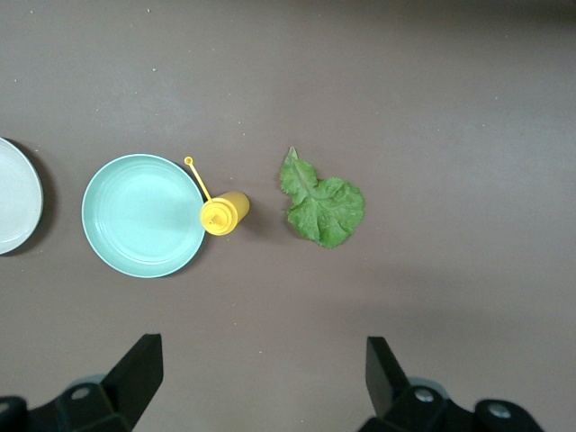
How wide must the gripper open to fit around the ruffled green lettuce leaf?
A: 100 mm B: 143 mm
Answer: A
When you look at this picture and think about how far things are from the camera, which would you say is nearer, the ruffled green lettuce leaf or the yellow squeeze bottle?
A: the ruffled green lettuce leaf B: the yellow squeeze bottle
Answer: B
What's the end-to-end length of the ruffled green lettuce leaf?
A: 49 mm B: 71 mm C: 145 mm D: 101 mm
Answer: C
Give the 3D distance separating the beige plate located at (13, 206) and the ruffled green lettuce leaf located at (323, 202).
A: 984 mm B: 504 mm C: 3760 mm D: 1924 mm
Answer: B
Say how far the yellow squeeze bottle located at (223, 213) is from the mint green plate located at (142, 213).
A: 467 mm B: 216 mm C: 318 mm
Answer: B
